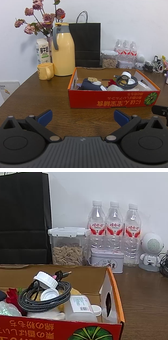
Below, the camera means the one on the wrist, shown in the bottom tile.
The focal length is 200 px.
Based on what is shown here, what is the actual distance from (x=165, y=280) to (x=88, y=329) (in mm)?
473

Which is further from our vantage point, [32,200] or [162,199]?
[162,199]

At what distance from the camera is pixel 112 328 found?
0.773 feet

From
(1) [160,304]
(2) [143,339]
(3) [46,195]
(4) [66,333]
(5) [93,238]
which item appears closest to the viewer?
(4) [66,333]

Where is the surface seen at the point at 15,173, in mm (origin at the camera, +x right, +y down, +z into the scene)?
(-203, -283, 601)

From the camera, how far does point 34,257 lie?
0.657 metres

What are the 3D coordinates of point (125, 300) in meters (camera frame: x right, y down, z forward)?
(0.099, 0.100, 0.460)

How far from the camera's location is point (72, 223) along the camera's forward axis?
74.7cm

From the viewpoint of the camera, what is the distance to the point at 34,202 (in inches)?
24.26

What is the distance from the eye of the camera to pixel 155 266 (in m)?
0.719

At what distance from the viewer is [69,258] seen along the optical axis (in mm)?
636

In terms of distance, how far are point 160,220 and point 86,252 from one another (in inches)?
12.87

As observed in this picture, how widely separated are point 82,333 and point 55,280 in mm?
110

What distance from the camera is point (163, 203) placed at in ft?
2.346

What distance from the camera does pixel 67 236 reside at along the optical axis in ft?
2.003

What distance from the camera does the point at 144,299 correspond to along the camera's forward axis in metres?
0.475

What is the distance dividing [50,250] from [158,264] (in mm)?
398

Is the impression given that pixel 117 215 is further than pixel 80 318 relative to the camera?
Yes

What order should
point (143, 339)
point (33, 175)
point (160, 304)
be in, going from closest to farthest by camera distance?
point (143, 339), point (160, 304), point (33, 175)

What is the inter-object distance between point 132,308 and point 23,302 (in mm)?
244

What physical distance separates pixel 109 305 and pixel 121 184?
1.692 ft

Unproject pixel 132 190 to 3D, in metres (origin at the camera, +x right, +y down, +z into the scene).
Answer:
(0.184, -0.247, 0.709)
